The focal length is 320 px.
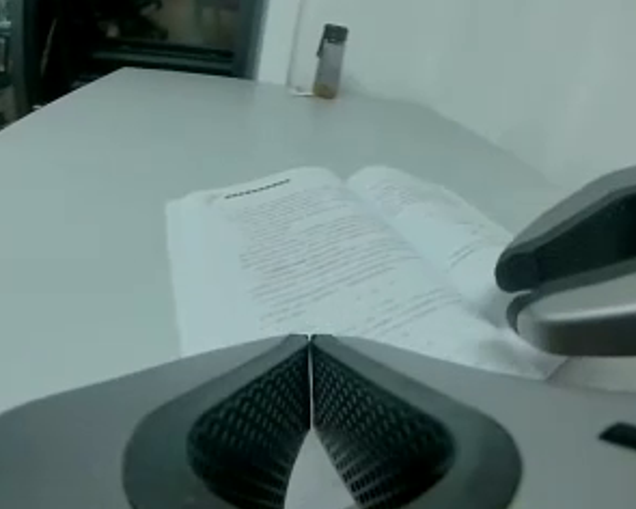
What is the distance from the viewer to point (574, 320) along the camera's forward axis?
106 mm

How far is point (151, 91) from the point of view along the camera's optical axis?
0.583 meters

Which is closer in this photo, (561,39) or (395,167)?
(395,167)

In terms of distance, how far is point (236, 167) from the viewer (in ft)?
1.215

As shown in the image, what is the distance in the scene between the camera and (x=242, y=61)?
40.05 inches

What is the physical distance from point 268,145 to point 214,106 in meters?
0.216

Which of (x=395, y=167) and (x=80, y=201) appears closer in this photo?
(x=80, y=201)

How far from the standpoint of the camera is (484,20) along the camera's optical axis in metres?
0.739

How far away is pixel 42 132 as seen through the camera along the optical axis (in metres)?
0.341

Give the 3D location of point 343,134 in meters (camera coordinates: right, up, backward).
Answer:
(0.049, 0.217, -0.564)

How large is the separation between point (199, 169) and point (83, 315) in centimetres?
22.3

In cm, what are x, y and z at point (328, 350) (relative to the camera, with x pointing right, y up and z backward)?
(0.4, -3.1, -10.7)

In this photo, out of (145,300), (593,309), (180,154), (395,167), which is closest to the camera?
(593,309)

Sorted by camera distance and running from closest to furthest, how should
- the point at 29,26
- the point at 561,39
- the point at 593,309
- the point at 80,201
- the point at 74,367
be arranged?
the point at 593,309 → the point at 74,367 → the point at 80,201 → the point at 561,39 → the point at 29,26

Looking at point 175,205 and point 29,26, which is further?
point 29,26

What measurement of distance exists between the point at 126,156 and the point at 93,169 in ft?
0.159

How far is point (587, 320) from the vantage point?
10.2cm

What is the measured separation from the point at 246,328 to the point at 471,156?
1.989 ft

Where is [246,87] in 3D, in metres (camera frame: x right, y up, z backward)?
(-0.188, 0.433, -0.762)

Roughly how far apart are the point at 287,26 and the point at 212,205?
78.8 cm

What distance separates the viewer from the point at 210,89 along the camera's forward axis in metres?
0.675

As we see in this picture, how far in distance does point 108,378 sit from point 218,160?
28.9 cm

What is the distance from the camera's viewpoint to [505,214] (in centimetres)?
41.4
